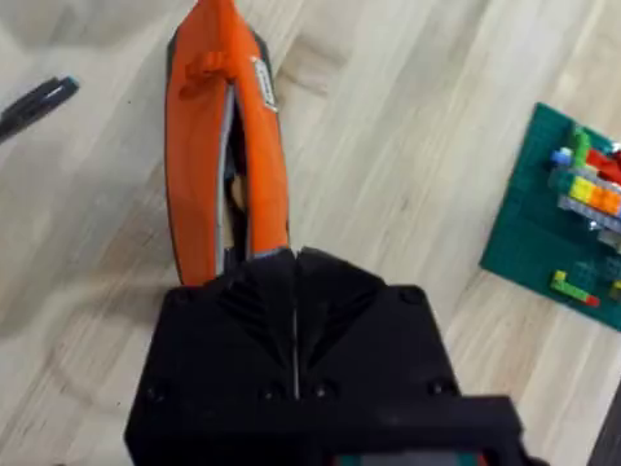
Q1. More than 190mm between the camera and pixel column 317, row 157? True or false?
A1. true

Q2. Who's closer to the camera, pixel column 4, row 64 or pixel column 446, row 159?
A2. pixel column 4, row 64

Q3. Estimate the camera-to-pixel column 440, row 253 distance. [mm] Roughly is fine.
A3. around 409mm

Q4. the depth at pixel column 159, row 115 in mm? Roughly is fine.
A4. around 356mm

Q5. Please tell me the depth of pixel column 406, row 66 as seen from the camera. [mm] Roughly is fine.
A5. around 409mm

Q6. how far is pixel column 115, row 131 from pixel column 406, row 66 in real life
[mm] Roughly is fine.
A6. around 246mm

